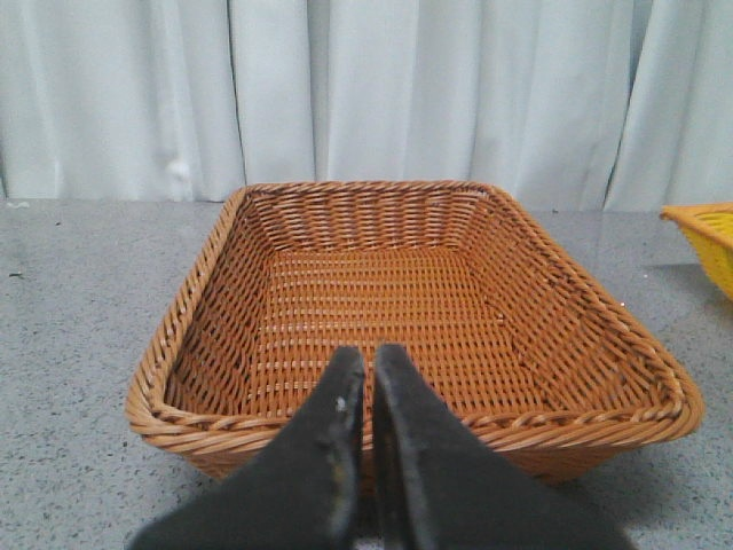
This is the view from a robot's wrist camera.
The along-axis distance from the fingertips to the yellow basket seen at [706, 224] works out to 13 inches.
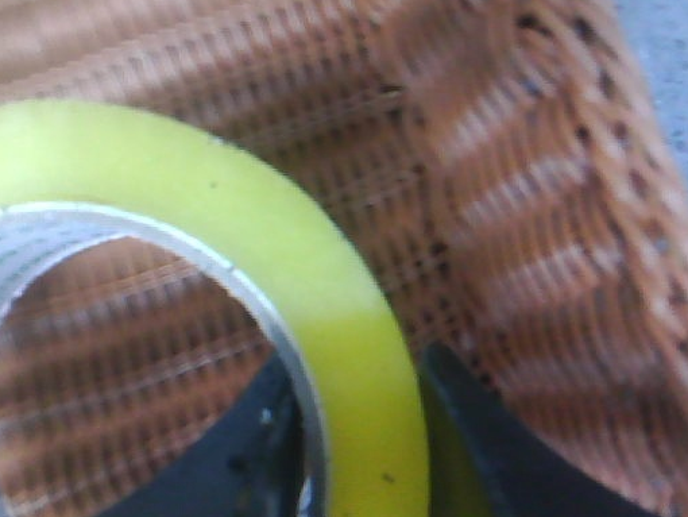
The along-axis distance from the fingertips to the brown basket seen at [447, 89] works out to 3 inches.
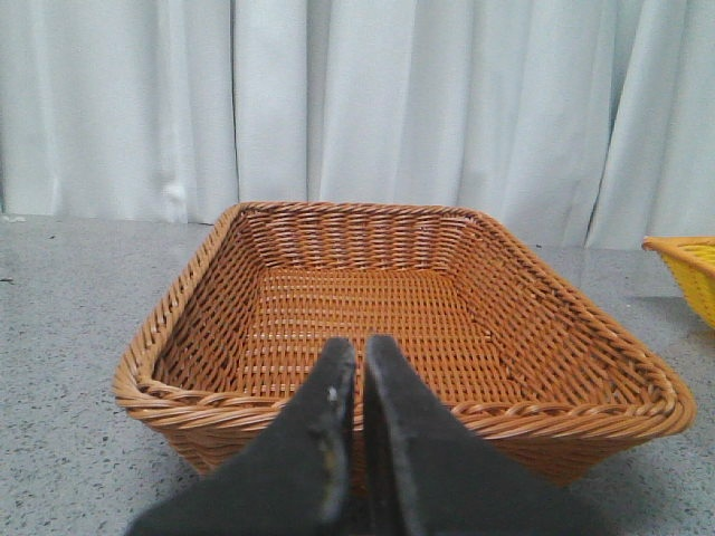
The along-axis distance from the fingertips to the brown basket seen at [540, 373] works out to 7 inches.
